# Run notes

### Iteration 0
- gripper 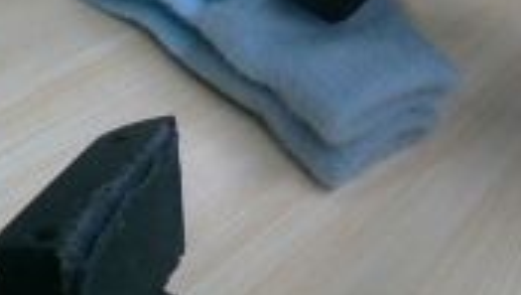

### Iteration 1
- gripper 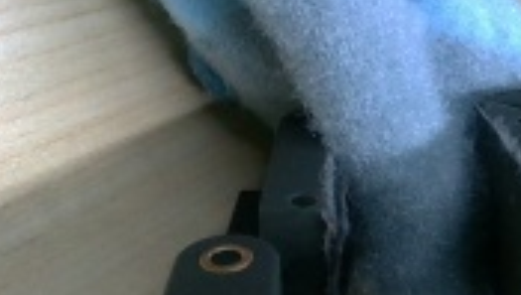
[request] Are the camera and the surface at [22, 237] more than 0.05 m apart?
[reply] yes
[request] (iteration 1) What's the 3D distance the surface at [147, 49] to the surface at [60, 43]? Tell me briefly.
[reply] 0.014 m or so.
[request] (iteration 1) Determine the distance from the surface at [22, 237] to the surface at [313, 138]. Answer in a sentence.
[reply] It's about 0.039 m.
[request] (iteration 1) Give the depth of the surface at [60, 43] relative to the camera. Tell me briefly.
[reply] Somewhere near 0.098 m.
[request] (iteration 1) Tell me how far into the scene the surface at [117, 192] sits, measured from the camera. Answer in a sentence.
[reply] It's roughly 0.098 m from the lens.
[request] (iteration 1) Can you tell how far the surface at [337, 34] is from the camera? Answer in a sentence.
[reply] Its depth is about 0.079 m.
